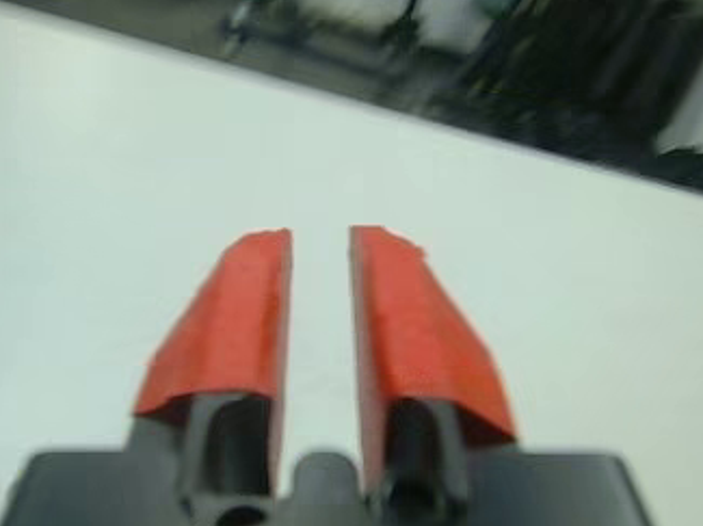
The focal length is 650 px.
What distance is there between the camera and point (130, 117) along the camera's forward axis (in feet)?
1.617

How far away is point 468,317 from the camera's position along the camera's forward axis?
1.286 feet

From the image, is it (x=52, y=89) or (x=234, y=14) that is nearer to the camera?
(x=52, y=89)

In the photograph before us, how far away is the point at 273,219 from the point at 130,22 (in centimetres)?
286.3

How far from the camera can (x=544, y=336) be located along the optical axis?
39.6cm

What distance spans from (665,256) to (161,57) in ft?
1.570

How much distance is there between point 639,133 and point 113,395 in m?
3.028

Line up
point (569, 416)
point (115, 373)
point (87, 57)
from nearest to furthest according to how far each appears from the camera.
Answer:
point (115, 373), point (569, 416), point (87, 57)

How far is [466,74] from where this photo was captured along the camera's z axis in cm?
314.8

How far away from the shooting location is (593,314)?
434 millimetres

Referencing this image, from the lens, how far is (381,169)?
53.4 cm

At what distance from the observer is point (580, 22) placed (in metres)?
2.050

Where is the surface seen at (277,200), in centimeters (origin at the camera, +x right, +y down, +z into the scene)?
(-5.1, -4.3, 44.8)

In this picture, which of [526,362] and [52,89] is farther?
[52,89]

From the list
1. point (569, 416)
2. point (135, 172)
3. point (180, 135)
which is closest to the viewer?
point (569, 416)

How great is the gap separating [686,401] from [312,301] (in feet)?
0.741

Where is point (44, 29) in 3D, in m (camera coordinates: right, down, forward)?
(-0.286, -0.217, 0.599)

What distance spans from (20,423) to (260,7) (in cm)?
349.7

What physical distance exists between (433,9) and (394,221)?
3264 millimetres

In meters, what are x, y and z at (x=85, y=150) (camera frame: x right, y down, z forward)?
(-0.182, -0.077, 0.437)

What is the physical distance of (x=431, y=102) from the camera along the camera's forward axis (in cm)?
290.6

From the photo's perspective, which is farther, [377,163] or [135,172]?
[377,163]

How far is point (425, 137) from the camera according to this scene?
2.023 feet
